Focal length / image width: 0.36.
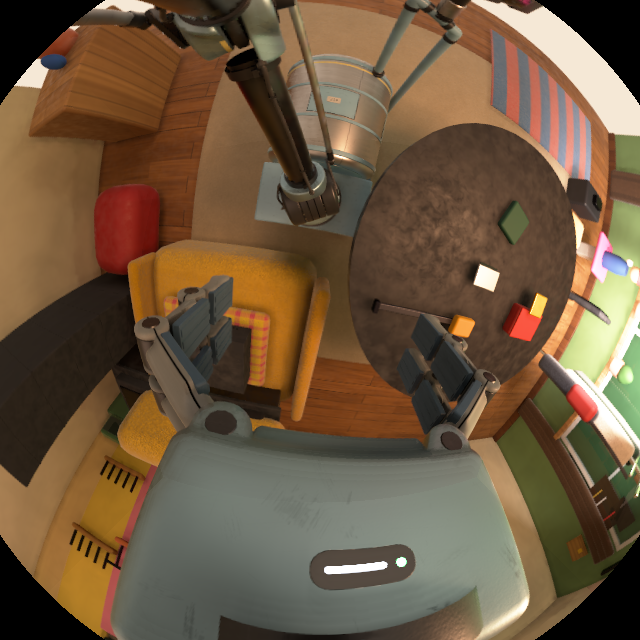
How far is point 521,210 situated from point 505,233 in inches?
4.63

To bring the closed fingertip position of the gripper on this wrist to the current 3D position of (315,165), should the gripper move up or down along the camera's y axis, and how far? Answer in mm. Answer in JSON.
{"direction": "up", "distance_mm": 368}

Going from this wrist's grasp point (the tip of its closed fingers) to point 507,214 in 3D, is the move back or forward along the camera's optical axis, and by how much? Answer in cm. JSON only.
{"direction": "forward", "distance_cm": 39.5}

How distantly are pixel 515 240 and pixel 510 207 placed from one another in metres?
0.118

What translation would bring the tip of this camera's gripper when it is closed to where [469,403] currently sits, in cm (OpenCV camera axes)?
(5.3, 2.6, -7.9)

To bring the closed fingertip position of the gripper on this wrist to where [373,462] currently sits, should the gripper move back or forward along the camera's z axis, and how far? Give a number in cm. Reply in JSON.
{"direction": "back", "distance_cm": 10.5}

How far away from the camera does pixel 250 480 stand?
35 millimetres

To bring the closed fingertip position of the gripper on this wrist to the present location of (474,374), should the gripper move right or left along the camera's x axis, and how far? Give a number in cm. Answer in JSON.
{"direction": "right", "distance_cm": 7.3}

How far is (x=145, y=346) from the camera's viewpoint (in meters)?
0.069

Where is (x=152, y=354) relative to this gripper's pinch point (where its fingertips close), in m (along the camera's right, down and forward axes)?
(-0.062, 0.007, -0.082)

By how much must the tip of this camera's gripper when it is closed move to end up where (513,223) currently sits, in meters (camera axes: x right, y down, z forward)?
(0.660, -0.335, 0.403)

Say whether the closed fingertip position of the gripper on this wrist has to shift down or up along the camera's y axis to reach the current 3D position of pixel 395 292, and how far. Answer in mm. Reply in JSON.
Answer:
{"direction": "up", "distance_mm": 93}

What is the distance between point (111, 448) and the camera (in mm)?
1353

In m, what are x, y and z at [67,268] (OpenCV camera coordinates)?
(-1.964, -0.401, 0.998)

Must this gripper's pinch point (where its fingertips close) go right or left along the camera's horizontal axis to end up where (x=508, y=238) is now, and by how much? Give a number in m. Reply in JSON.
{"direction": "right", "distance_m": 0.653}

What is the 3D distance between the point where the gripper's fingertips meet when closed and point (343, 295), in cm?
142.7

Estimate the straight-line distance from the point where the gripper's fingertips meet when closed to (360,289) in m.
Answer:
0.580

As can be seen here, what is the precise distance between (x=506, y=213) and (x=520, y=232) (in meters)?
0.094

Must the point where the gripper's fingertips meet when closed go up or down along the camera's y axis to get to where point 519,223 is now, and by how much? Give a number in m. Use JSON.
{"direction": "up", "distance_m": 0.341}

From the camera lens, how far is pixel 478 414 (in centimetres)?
7.2
